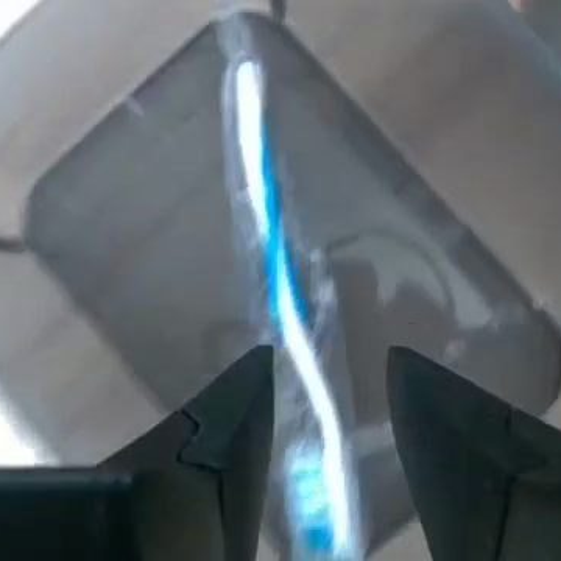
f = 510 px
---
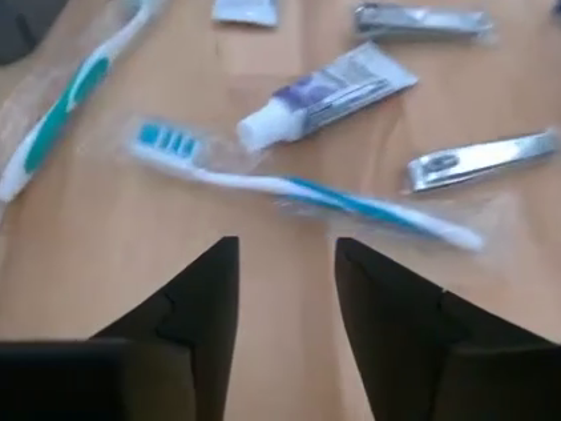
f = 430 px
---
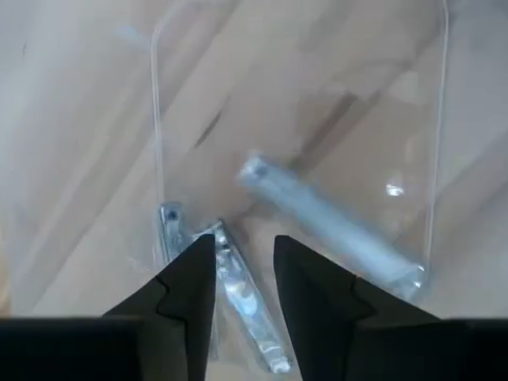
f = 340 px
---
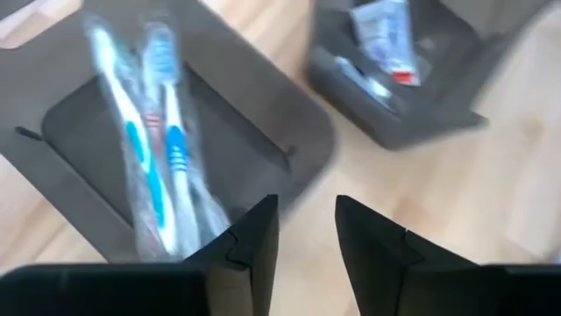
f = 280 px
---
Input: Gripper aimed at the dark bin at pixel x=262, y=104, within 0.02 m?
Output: no
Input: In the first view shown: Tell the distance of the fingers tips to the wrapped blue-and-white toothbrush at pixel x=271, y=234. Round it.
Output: Around 0.06 m, I'd say.
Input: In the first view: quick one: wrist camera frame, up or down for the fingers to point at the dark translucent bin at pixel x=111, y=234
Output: Up in the wrist-cam view.
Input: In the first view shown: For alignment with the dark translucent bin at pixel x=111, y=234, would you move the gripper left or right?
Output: Hmm, left.
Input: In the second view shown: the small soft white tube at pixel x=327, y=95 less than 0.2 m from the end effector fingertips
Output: yes
